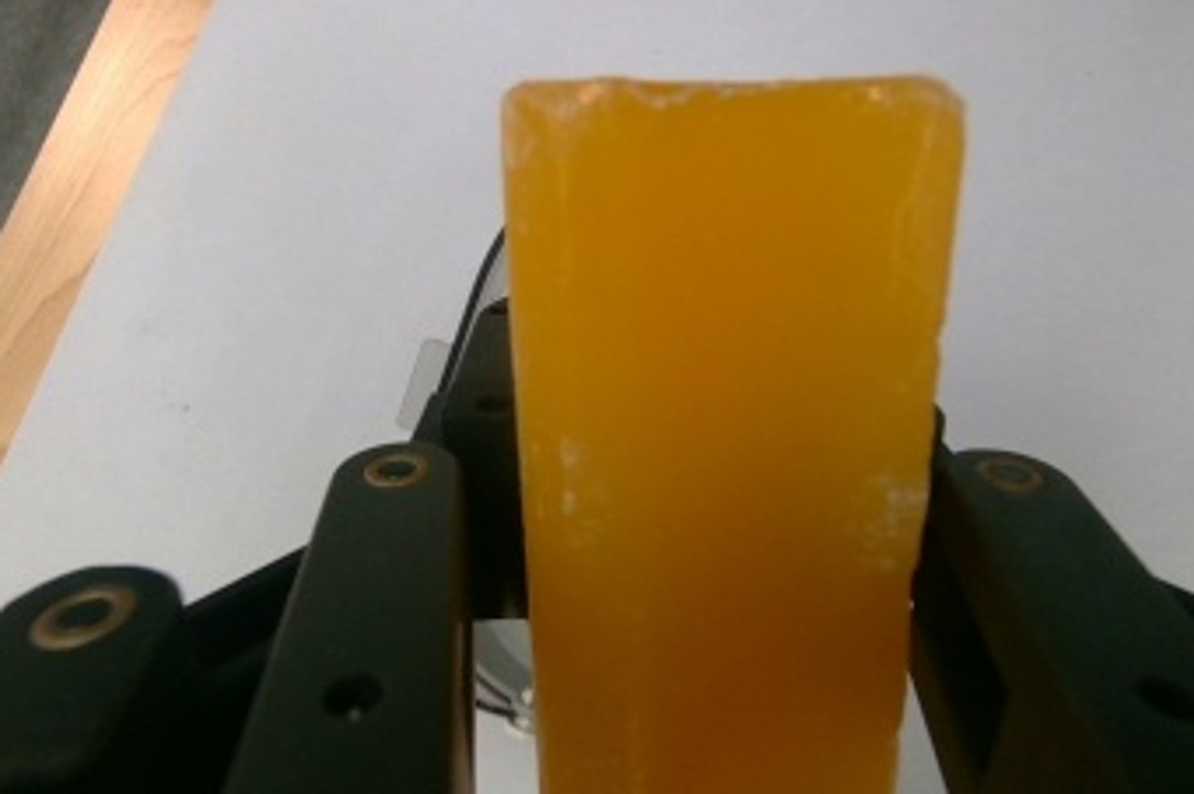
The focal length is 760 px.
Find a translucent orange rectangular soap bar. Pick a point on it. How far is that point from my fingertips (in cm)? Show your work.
Where the fingertips would meet: pixel (643, 341), depth ≈ 10.8 cm
Translucent orange rectangular soap bar: pixel (730, 211), depth ≈ 6.6 cm
Ahead = object depth - fingertip depth = 6.6 - 10.8 = -4.2 cm
Right of the fingertips ≈ 0.6 cm
Down from the fingertips ≈ -0.9 cm
Straight-line distance = √(ahead² + right² + down²) = √((-4.2)² + 0.6² + (-0.9)²) = 4.3 cm
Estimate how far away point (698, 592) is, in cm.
7.3
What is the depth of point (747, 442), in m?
0.070
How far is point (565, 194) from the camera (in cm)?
6.5
